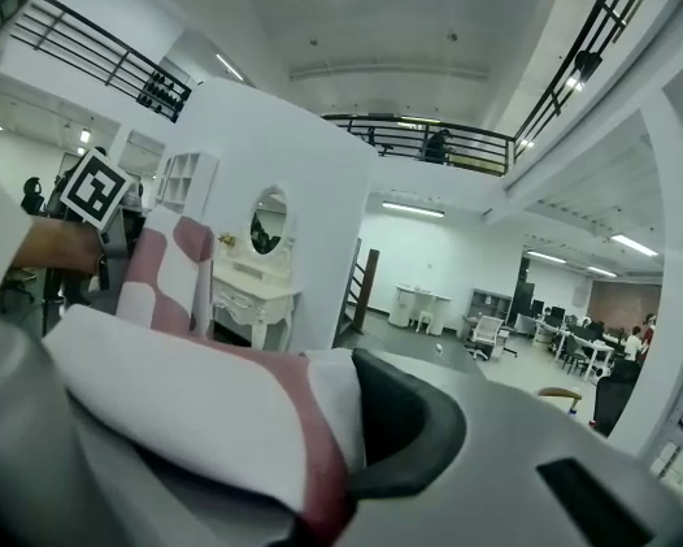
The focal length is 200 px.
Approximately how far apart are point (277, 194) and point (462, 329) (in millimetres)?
4127

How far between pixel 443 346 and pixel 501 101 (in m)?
4.966

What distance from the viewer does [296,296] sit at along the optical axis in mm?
1668

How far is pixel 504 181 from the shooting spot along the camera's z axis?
84.70 inches

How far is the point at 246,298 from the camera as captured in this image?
131.2 centimetres

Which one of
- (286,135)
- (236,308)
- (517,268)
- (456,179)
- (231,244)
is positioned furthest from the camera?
(517,268)

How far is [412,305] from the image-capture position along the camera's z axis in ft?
11.634

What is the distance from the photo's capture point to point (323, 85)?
4.377 m

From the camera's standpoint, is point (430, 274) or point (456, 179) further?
point (430, 274)

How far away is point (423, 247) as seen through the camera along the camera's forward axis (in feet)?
12.807

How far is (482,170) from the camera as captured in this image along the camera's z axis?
2.549 meters

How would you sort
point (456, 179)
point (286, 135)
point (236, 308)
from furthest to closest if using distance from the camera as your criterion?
point (456, 179)
point (286, 135)
point (236, 308)

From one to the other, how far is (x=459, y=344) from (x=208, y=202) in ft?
14.553

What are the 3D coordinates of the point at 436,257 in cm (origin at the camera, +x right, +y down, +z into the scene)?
(198.1, -30.1, 382.1)

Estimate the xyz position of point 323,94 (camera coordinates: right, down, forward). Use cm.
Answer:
(-65.5, -561.7, 480.0)

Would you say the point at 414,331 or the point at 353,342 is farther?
the point at 414,331

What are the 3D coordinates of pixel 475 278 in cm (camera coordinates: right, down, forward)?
(274.8, 15.6, 355.6)

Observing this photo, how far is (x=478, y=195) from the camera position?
2454 millimetres

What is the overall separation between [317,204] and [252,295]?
2.864 ft

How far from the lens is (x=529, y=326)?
182.10 inches

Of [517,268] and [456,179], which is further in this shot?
[517,268]

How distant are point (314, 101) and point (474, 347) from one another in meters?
8.344

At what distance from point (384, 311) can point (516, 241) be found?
321.4 centimetres
